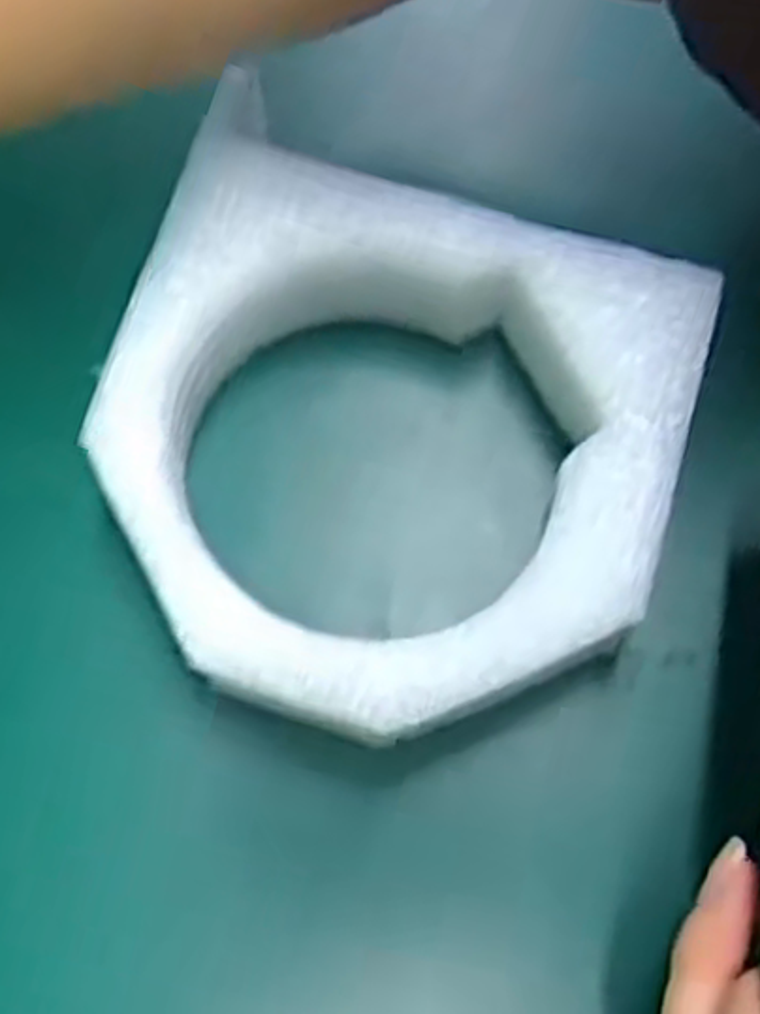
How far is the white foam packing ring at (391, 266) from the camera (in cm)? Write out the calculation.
Opposite edges: (116, 329), (662, 552)
Physical size ≈ 12.7 cm
Apparent size = √((662 - 116)² + (552 - 329)²) = 590 px
Focal length ≈ 1280 px
Depth = focal length · physical size / apparent size = 1280 · 12.7 / 590 = 27.6 cm
